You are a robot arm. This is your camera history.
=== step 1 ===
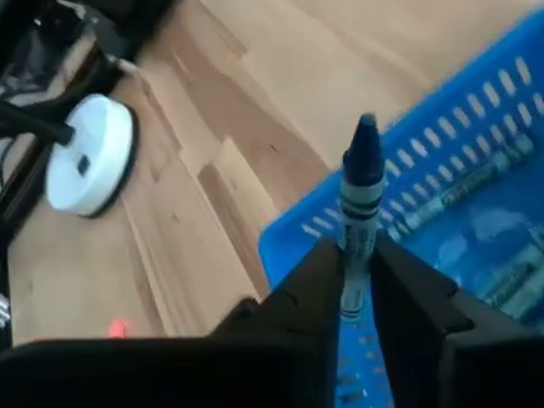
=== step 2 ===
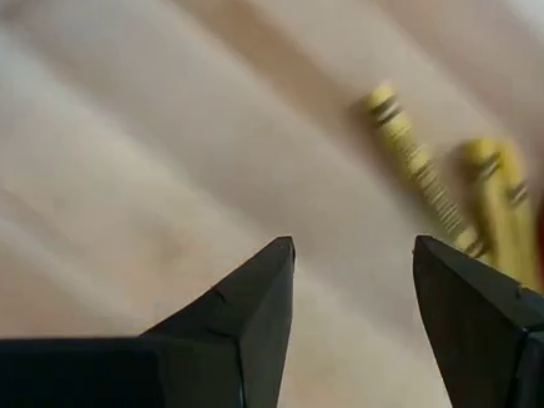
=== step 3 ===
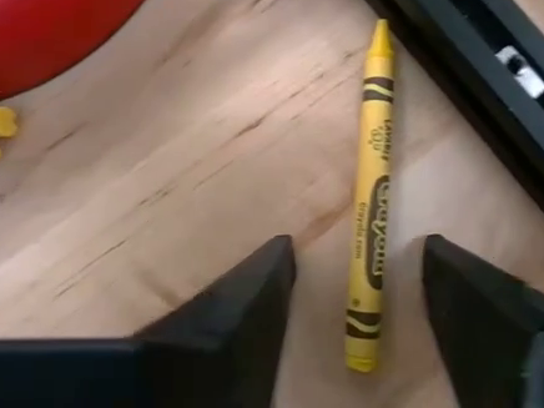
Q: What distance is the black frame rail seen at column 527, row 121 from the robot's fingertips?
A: The fingertips are 52 millimetres from the black frame rail seen at column 527, row 121.
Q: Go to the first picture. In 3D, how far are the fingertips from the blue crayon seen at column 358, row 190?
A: It's 32 millimetres.
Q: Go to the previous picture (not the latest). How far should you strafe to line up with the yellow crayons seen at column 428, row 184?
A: Maybe 30 millimetres to the right.
